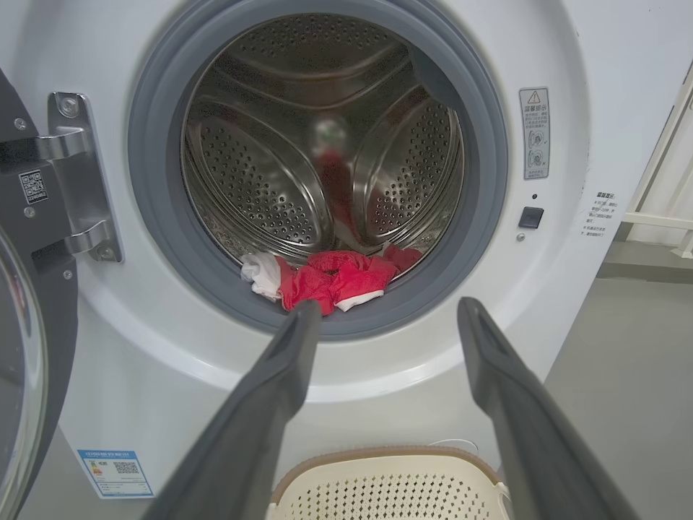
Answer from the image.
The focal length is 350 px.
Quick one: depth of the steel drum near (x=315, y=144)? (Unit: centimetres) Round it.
66cm
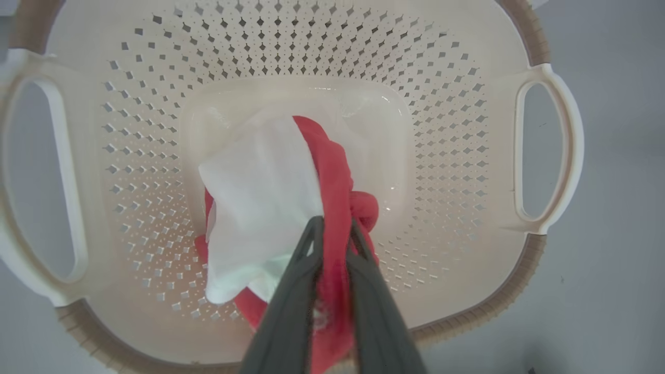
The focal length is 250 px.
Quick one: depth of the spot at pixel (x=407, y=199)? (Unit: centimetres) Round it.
23cm
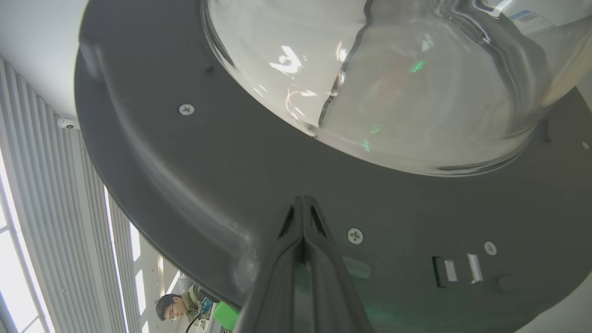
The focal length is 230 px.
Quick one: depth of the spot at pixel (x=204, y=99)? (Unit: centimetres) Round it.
13cm
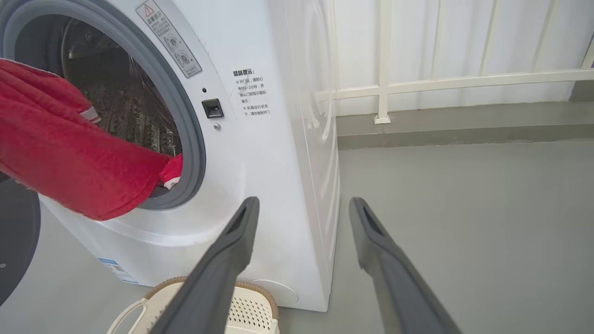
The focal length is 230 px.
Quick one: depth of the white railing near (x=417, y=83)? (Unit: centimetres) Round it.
104cm
